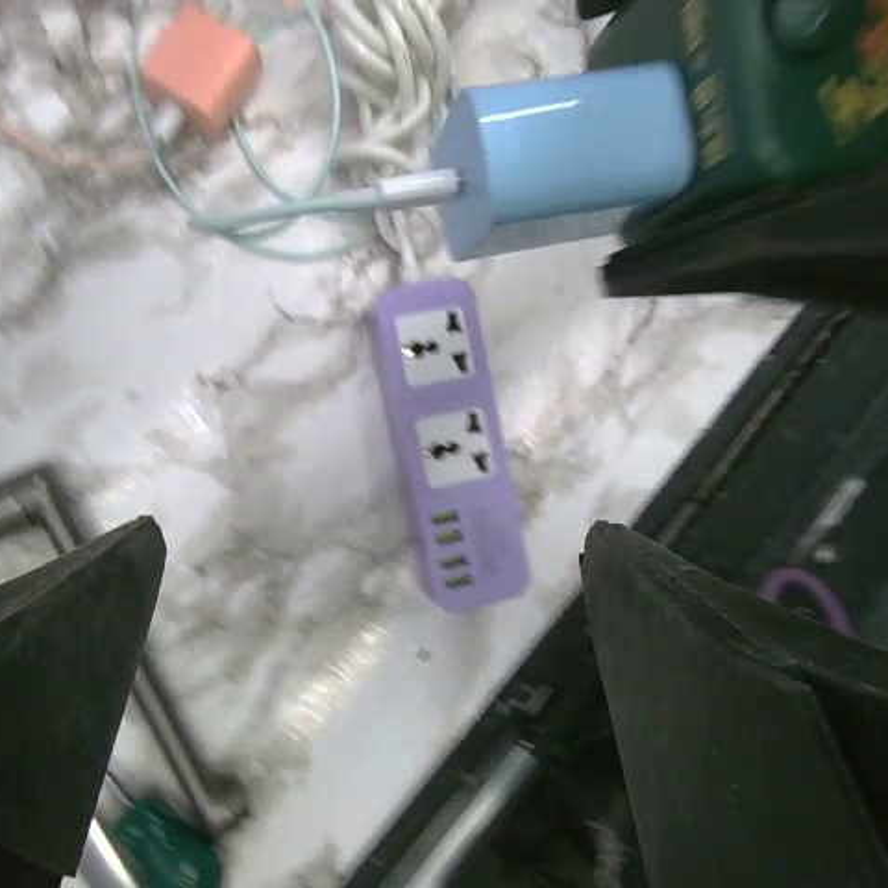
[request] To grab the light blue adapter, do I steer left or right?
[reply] Right.
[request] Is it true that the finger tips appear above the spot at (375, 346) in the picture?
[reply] No.
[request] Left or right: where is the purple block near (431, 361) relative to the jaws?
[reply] Right.
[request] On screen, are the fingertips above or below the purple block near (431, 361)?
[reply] Below.
